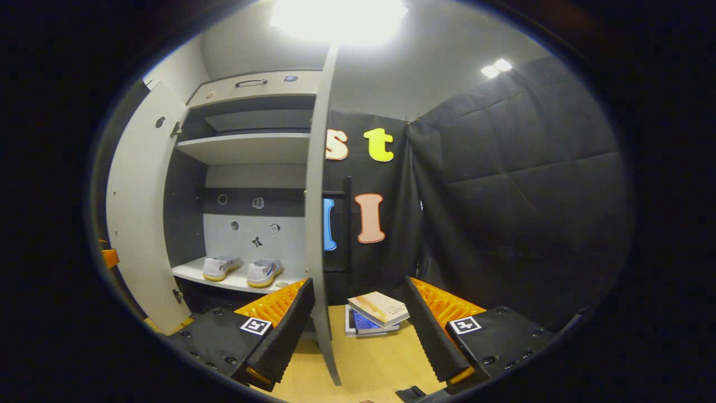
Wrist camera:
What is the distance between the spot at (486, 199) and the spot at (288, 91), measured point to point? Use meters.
0.800
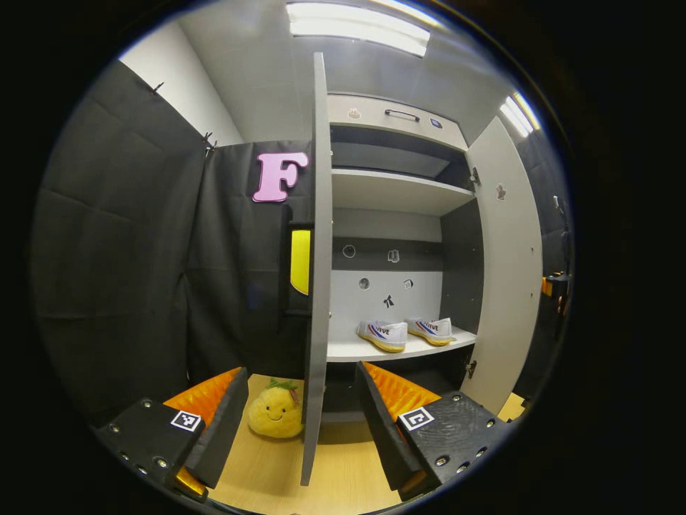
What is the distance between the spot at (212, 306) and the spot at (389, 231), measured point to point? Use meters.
0.921
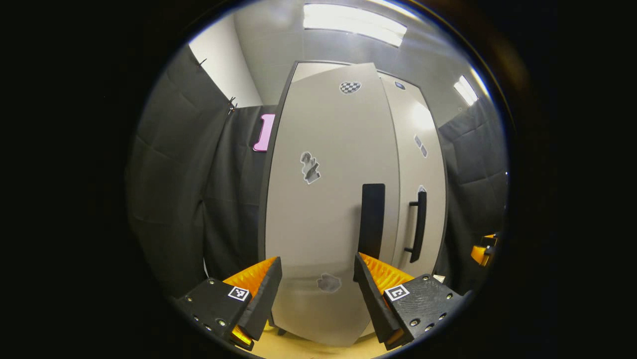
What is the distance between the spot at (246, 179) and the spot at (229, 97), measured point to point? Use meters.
1.131
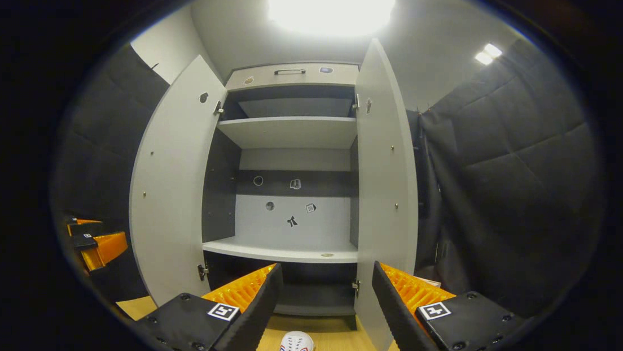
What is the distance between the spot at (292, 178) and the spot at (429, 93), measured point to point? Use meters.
1.276
